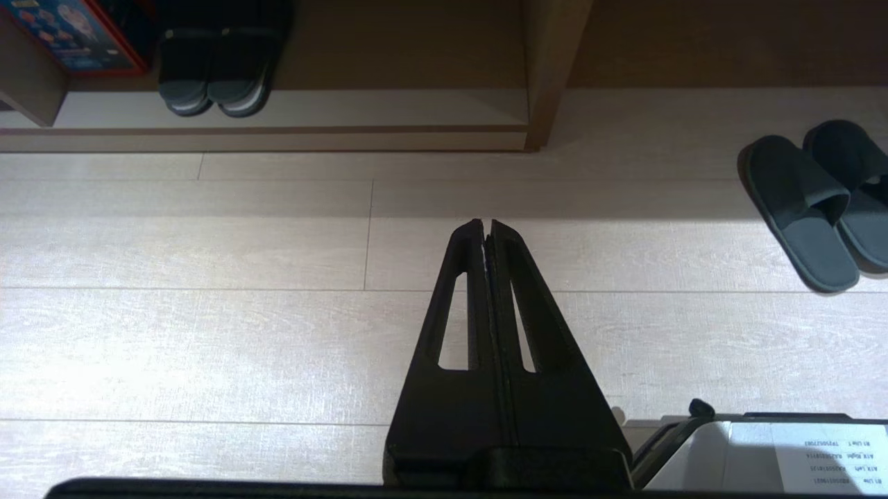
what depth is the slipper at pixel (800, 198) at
68.9 cm.

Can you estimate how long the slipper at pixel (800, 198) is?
26.7 cm.

